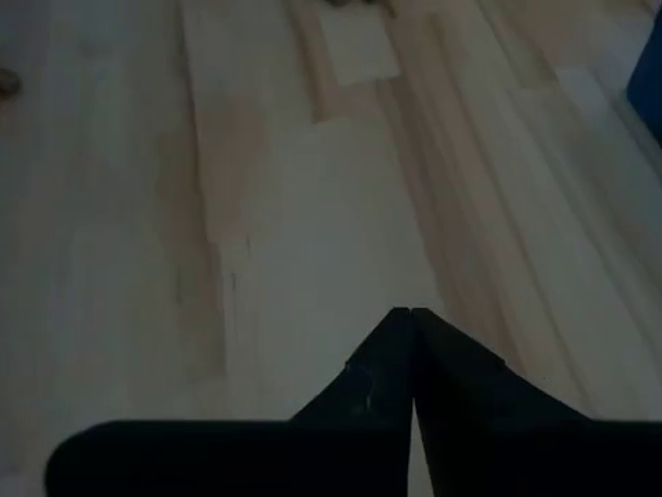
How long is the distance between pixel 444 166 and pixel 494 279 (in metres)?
0.073

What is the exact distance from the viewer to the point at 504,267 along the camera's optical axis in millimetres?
223

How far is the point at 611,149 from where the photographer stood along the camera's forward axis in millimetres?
248

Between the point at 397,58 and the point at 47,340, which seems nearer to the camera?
the point at 47,340

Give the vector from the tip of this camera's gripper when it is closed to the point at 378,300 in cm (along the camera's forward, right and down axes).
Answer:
(11.4, 0.5, 0.7)

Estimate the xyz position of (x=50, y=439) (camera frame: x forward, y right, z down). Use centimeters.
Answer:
(20.7, -12.5, 8.6)

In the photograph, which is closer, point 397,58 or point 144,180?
point 144,180

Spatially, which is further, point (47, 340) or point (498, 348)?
point (47, 340)

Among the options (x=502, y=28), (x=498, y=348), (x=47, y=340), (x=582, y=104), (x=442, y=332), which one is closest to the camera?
(x=442, y=332)

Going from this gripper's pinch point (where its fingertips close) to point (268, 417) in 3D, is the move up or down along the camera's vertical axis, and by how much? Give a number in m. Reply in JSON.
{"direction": "down", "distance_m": 0.057}

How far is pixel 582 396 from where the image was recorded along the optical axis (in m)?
0.194

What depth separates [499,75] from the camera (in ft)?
0.913

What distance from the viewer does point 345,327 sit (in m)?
0.217

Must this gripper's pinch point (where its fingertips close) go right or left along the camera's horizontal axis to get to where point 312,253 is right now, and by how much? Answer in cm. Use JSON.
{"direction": "left", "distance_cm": 2.8}

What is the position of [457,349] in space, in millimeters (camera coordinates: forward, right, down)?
(78, 23, 18)

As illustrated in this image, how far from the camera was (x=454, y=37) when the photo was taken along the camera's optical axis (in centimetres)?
29.5

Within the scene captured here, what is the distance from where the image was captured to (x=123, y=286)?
0.776ft

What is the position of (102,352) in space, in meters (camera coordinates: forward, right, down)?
(0.222, -0.110, 0.050)

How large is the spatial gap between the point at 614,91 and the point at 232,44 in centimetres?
25.1

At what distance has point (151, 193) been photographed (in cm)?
26.0

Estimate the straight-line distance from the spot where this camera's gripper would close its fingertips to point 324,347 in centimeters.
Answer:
11.2

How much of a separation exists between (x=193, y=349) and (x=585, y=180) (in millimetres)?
229

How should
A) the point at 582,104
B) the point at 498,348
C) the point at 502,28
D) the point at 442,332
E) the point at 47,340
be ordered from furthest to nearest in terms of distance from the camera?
the point at 502,28 → the point at 582,104 → the point at 47,340 → the point at 498,348 → the point at 442,332

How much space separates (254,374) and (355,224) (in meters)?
0.092

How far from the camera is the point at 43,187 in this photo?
26.7cm

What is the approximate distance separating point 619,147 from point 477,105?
87 millimetres

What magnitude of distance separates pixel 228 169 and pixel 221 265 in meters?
0.061
